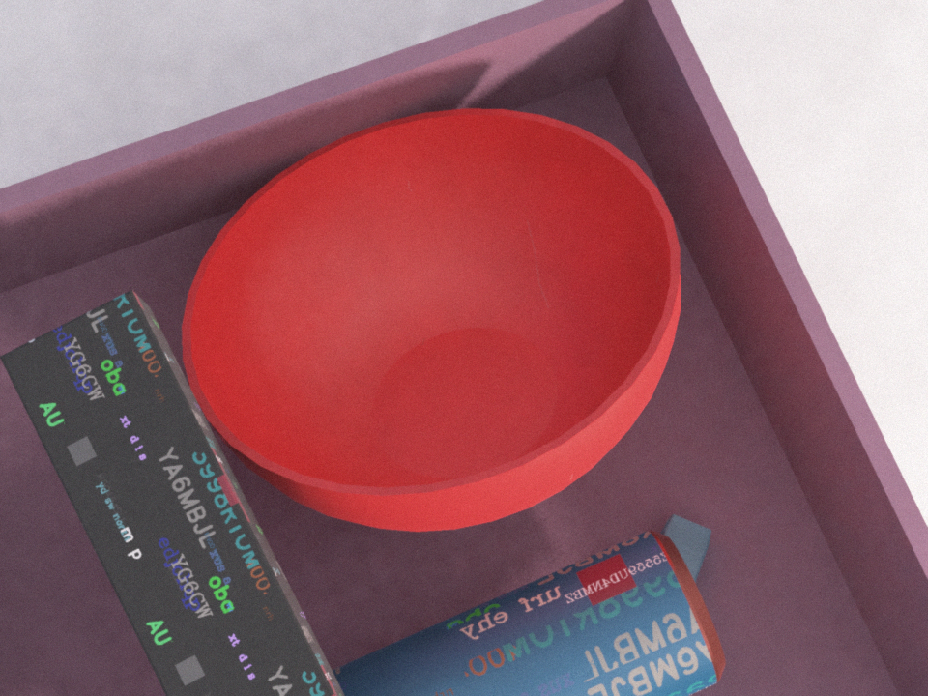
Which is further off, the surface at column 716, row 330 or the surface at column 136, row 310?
The surface at column 716, row 330.
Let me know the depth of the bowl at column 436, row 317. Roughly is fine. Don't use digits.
Seventy-six centimetres.
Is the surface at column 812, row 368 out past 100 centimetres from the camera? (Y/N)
N.
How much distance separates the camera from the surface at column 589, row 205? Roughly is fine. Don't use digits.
Seventy-three centimetres.
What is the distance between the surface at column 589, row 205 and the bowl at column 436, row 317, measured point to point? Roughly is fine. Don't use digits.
Seven centimetres.
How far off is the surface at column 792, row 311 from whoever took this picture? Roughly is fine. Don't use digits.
Seventy centimetres.
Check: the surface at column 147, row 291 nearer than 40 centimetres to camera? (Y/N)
N.
